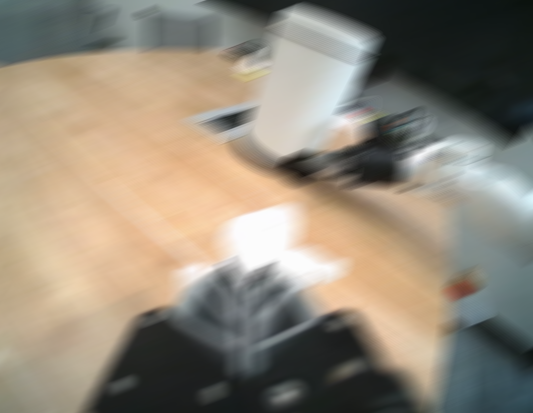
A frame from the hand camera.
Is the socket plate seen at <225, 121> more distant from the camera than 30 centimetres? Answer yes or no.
yes
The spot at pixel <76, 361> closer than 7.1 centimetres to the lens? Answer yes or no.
no
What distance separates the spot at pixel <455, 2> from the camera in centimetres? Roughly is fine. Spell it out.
eighty centimetres
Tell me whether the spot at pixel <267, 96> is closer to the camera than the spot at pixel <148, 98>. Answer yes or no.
yes
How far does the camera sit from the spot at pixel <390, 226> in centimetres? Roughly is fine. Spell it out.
fifty centimetres
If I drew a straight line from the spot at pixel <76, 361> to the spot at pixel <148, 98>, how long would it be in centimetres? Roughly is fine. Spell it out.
fifty-six centimetres
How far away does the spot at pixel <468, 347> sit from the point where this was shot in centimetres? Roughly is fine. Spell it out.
one hundred thirty-five centimetres
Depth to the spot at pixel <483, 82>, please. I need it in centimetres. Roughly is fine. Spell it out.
eighty-eight centimetres
